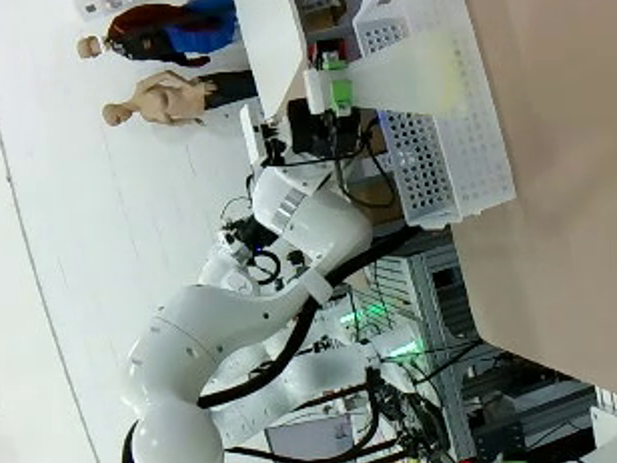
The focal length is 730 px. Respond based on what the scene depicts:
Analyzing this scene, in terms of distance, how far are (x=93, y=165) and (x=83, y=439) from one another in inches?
62.56

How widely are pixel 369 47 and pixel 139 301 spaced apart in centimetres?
342.3

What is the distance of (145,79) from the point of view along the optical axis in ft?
13.803

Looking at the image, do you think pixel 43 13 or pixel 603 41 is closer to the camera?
pixel 603 41

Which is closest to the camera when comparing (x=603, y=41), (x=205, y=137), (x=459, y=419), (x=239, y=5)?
(x=603, y=41)

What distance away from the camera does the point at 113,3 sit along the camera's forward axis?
413.4cm

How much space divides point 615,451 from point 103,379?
3.620m

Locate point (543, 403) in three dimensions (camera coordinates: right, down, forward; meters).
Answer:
(0.710, 0.511, 2.073)

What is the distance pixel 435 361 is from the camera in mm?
1869

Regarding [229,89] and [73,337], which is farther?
[229,89]

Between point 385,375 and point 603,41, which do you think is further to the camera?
point 385,375

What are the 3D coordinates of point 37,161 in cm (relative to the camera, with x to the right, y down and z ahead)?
(-157.6, -43.2, 404.4)

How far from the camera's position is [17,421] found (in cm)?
389.5

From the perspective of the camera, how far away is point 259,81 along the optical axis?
8.349 ft

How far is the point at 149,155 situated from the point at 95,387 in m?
1.385

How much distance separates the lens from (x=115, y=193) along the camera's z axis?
13.597 ft

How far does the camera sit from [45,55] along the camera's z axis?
409.4cm

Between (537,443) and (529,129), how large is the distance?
1.617 meters

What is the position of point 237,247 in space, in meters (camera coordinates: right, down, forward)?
(-0.194, 0.042, 1.988)

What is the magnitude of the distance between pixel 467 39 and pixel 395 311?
4.694 ft

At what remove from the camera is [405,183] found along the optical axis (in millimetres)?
955

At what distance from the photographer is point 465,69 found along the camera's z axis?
2.496 ft

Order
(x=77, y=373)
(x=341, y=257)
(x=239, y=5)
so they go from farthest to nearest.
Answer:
1. (x=77, y=373)
2. (x=239, y=5)
3. (x=341, y=257)
